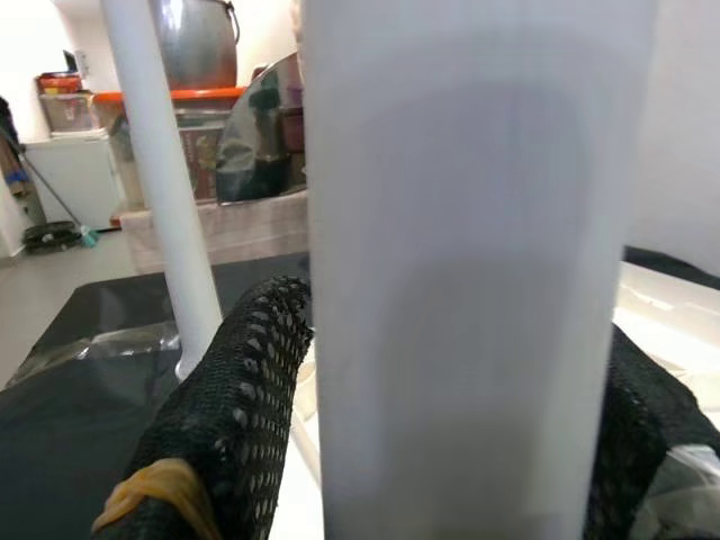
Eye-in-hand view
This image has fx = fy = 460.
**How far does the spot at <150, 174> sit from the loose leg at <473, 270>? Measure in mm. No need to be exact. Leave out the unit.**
274

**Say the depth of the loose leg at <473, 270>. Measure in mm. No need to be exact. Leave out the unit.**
54

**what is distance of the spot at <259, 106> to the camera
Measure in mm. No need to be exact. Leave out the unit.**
1132

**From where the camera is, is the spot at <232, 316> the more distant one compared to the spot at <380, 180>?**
yes

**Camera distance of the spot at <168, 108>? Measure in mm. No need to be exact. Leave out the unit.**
270

